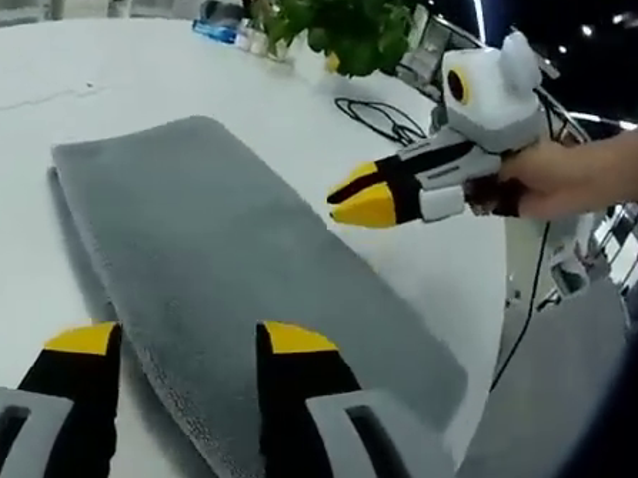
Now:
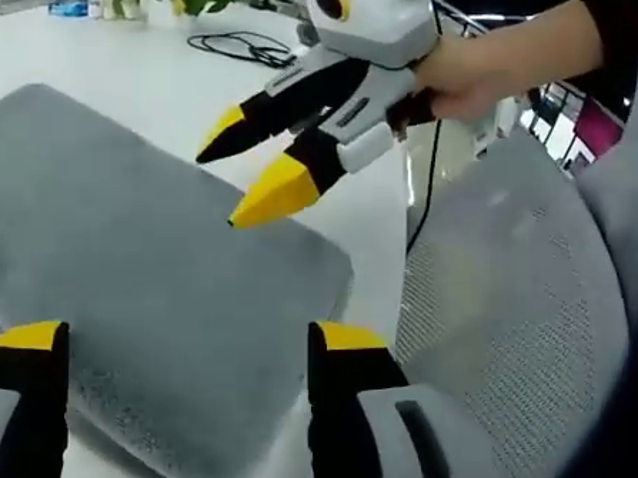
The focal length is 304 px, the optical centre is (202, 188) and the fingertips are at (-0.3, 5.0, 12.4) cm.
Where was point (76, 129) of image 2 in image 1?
[244, 181]
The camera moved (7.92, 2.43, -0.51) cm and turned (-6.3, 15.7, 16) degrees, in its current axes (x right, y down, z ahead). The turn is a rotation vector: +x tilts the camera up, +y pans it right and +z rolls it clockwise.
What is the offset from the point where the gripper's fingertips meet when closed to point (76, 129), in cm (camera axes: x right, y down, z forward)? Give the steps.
Same point in image 1: (244, 181)
Lens distortion: too large to triangulate
Depth ≈ 27.6 cm
Right of the camera ≈ -12.4 cm
Down from the camera ≈ -5.8 cm
Offset = (right, down, depth) - fingertips = (-12.4, -5.8, 27.6) - (-0.3, 5.0, 12.4) = (-12.1, -10.8, 15.2) cm
Between the fingers? no
